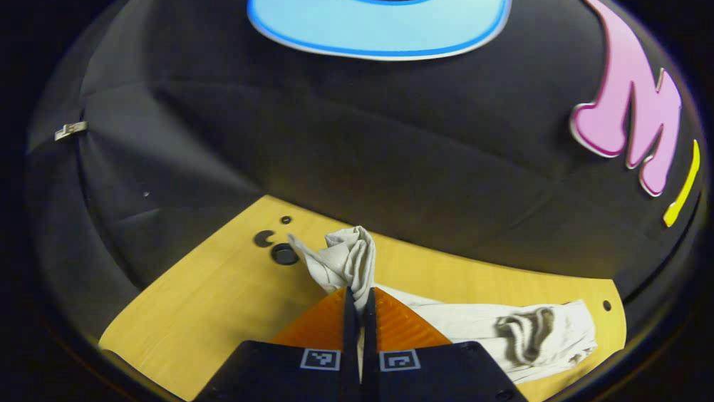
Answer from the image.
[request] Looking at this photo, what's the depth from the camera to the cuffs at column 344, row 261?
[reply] 16 centimetres
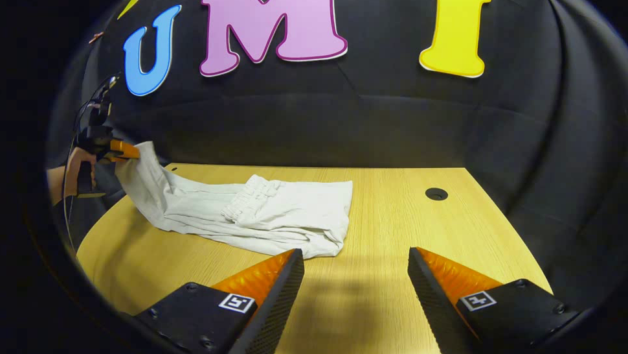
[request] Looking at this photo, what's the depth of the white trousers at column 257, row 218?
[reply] 36 centimetres
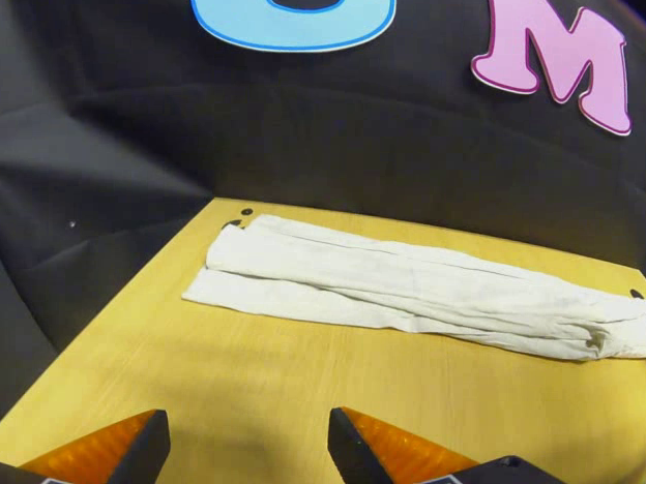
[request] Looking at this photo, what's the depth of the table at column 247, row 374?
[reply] 31 centimetres
